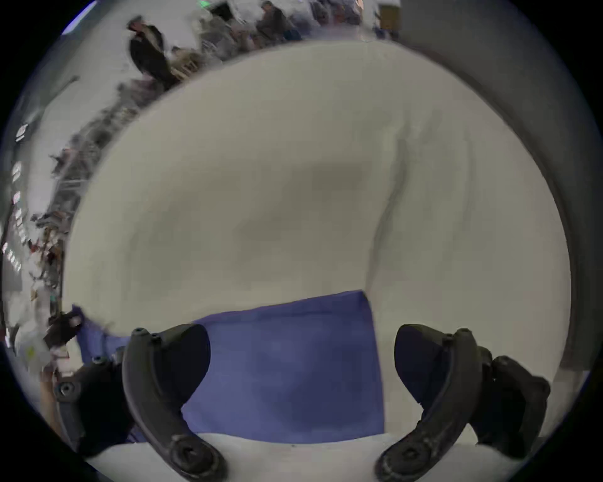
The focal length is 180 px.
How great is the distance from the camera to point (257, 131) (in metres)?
0.25
